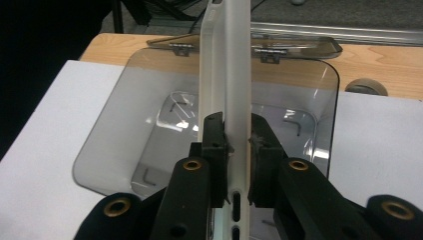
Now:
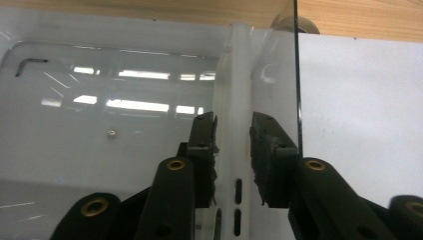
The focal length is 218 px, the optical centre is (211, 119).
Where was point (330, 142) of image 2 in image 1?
[384, 184]
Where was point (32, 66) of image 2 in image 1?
[178, 106]
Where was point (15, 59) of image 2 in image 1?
[170, 101]
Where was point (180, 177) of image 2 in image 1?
on the gripper
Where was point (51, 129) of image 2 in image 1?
[184, 144]
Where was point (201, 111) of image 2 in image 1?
hidden
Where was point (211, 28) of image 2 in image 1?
[291, 88]
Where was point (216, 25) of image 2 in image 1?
[295, 86]
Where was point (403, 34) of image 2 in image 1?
out of view
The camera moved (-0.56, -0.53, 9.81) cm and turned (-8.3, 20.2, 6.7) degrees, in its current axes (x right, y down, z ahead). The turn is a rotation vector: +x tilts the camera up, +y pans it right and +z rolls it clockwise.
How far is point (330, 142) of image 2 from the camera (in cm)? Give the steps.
In image 1: (384, 184)
Lens distortion: small
With the camera's turn undone = (384, 184) rotated by (8.3, -20.2, -6.7) degrees = (284, 130)
Disparity in x = 284 - 330 = -46 px
Pixels from centre = 284 - 211 = 73 px
Depth = (focal length * move right - pixels from centre * move ahead) / disparity = (218 * (-0.56) - 73 * 9.81) / (-46) = (-122.08 - 716.13) / (-46) = -838.21 / (-46) = 18.2 cm
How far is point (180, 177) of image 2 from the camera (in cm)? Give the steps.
In image 1: it moves with the camera, so can't triangulate
Estimated depth: about 6.5 cm
